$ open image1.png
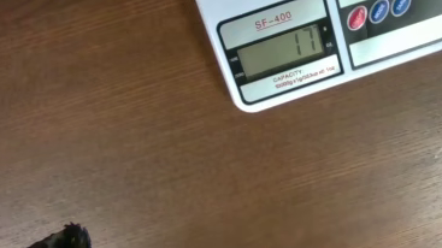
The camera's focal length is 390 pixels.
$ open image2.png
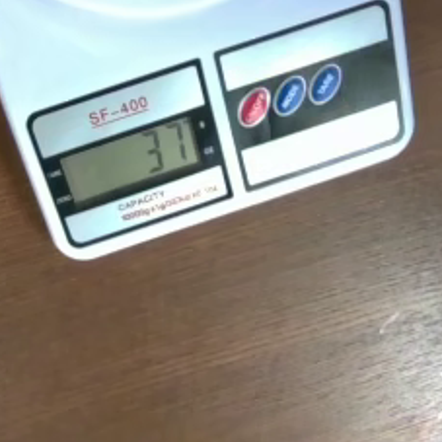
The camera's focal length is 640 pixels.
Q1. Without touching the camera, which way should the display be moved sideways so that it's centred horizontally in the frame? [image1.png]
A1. Left

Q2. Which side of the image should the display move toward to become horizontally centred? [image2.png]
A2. Right

